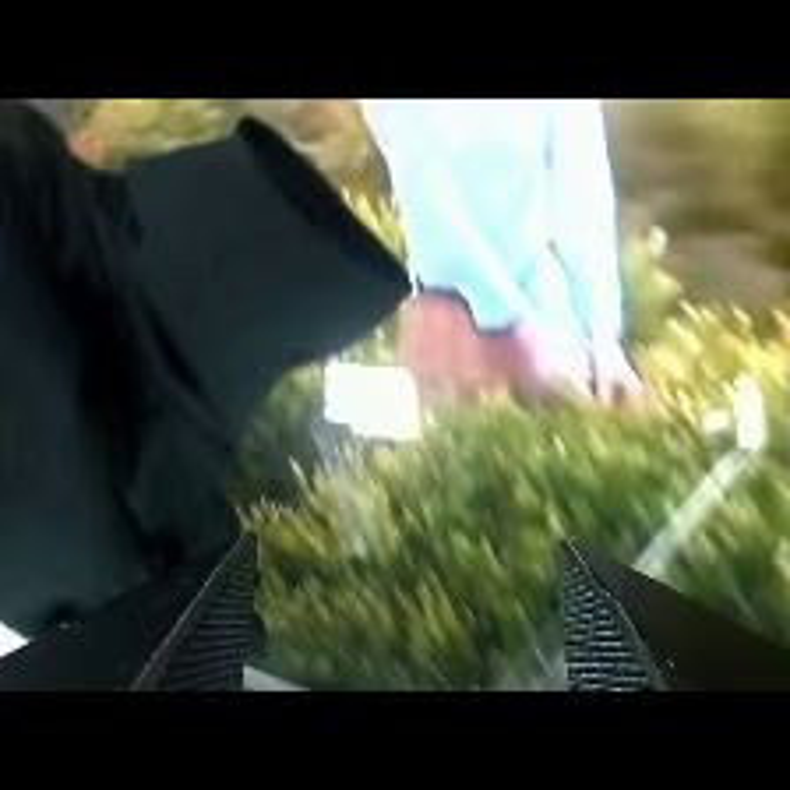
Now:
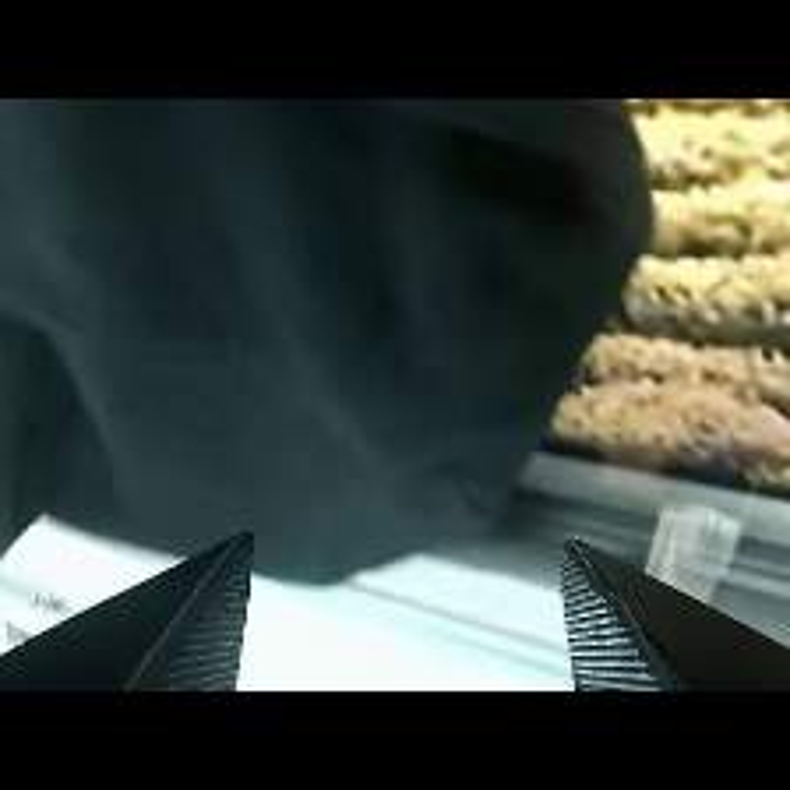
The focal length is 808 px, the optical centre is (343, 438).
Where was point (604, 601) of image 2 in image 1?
on the gripper
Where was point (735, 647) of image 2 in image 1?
on the gripper
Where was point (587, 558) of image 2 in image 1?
on the gripper
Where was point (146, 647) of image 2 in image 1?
on the gripper
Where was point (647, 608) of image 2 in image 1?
on the gripper
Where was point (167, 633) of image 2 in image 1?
on the gripper
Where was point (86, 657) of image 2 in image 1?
on the gripper
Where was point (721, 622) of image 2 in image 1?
on the gripper
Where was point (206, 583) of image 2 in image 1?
on the gripper
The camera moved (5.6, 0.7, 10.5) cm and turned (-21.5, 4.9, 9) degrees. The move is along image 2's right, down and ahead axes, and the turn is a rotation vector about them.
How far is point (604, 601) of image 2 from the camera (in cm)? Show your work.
Match in image 1: it moves with the camera, so can't triangulate
Depth by eye ≈ 14.0 cm
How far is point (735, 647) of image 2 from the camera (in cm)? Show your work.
Match in image 1: it moves with the camera, so can't triangulate
Depth by eye ≈ 11.1 cm
